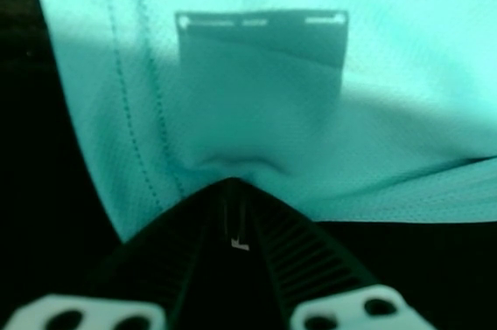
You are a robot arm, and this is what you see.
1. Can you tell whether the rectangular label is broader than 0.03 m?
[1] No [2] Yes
2
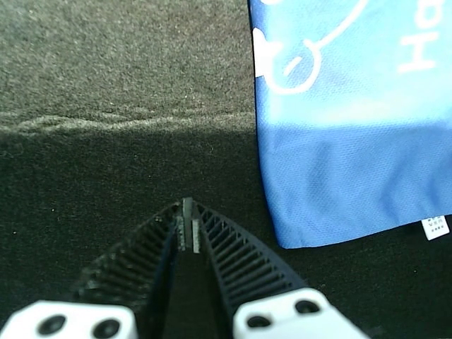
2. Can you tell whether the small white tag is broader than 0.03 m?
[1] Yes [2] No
2
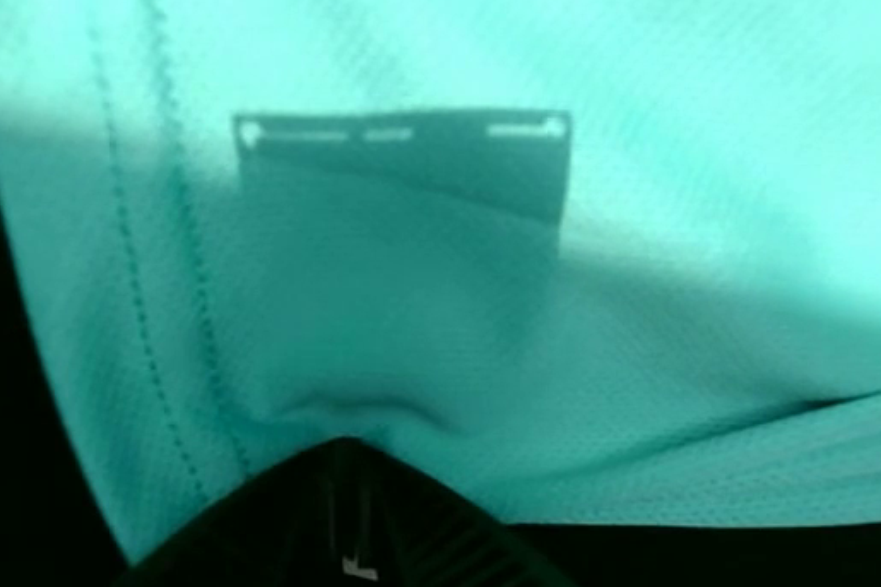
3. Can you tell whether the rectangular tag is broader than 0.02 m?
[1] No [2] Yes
2
